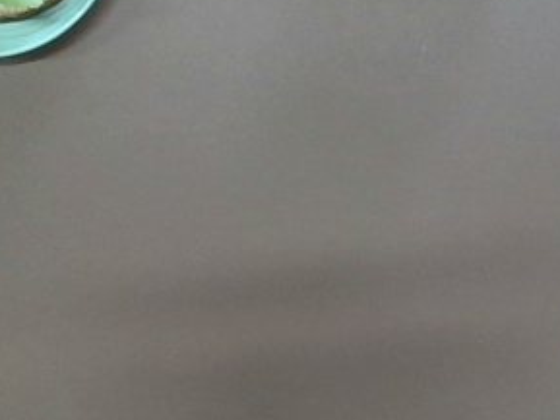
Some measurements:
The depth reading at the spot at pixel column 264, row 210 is 0.563 m.
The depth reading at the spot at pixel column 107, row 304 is 0.583 m.
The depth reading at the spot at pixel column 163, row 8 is 0.548 m.
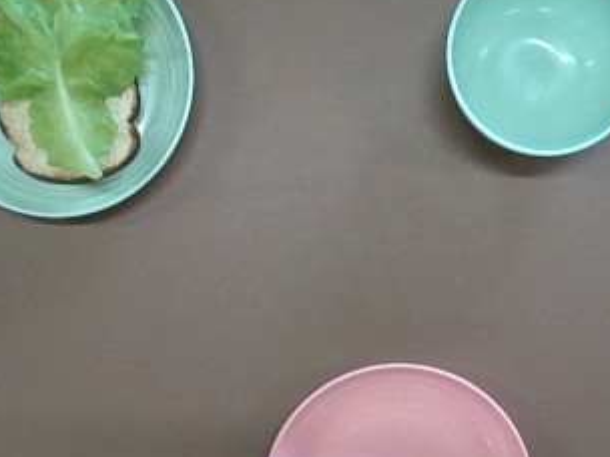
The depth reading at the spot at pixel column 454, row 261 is 0.579 m.
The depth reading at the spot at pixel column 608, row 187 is 0.578 m.
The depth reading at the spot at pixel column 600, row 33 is 0.565 m.
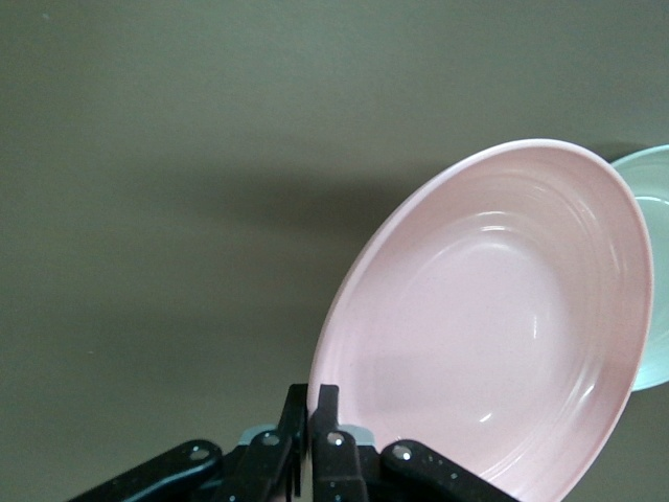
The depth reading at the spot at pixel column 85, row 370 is 0.306 m.
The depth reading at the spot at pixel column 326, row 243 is 0.289 m.
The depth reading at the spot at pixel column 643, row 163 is 0.269 m.
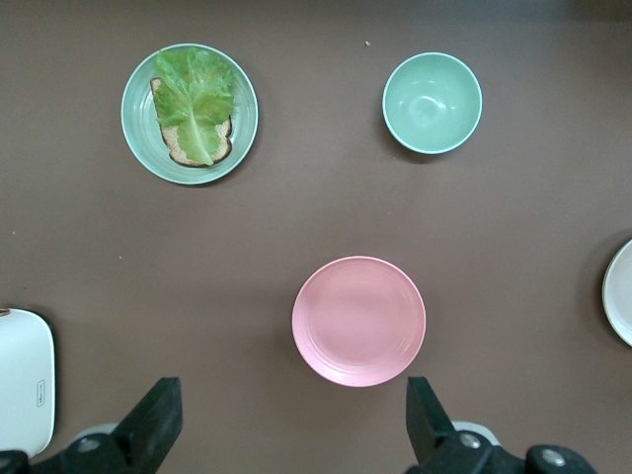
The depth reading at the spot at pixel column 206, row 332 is 0.599 m.
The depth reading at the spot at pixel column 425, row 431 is 0.120 m.
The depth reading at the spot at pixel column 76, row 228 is 0.592 m.
